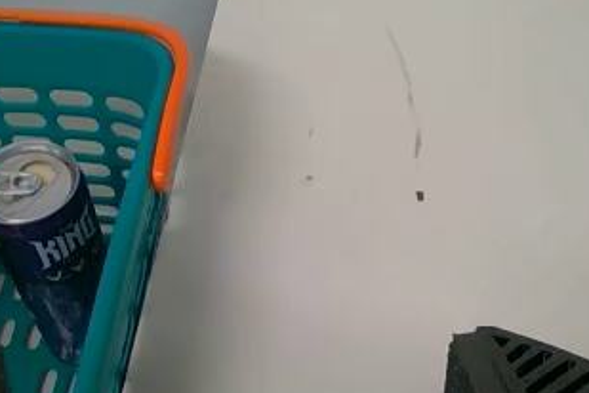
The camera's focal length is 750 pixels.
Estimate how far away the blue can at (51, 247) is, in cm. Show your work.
Real size ≈ 5.3 cm
Edges: (8, 271), (97, 222)
Size in the image = √((97 - 8)² + (271 - 222)²) = 102 px
Distance = focal length · real size / size in the image = 750 · 5.3 / 102 = 39.0 cm
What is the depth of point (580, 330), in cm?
34.2
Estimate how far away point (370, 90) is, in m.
0.43
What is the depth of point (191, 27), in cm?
58.0
